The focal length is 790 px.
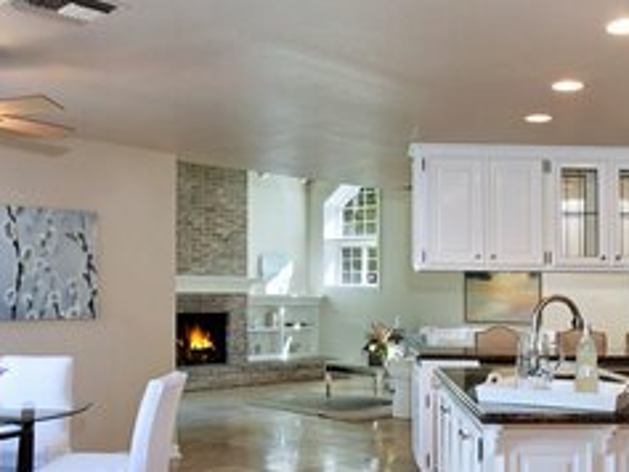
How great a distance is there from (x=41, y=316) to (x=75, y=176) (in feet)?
3.55

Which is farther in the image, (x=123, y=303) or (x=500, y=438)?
(x=123, y=303)

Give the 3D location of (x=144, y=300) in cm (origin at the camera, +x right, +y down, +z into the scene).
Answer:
(-135, 54, 652)

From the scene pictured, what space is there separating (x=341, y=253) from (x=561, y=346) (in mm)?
6946

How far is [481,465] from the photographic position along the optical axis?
311 cm

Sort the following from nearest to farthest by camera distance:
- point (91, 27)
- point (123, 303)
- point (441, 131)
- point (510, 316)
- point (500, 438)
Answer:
point (500, 438)
point (91, 27)
point (441, 131)
point (123, 303)
point (510, 316)

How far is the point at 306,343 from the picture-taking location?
12847mm

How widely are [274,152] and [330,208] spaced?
672 centimetres

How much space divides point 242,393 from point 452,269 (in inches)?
228

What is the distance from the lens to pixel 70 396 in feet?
15.5

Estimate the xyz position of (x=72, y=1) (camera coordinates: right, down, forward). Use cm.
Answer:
(-91, -89, 320)

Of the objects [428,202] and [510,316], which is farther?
[510,316]

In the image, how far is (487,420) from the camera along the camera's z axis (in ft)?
9.58

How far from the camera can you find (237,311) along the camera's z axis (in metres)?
11.8

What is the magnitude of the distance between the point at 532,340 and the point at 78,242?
371 cm

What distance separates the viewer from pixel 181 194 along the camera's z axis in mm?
11628

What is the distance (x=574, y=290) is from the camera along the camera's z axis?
252 inches

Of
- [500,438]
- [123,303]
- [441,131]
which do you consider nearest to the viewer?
[500,438]

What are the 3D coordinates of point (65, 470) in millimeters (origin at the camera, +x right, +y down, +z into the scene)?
(-1180, 1132, 3839)

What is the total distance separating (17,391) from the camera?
4.73m

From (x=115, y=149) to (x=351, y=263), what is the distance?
6.73 metres

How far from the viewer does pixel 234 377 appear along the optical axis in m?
11.5

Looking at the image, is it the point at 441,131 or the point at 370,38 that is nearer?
the point at 370,38
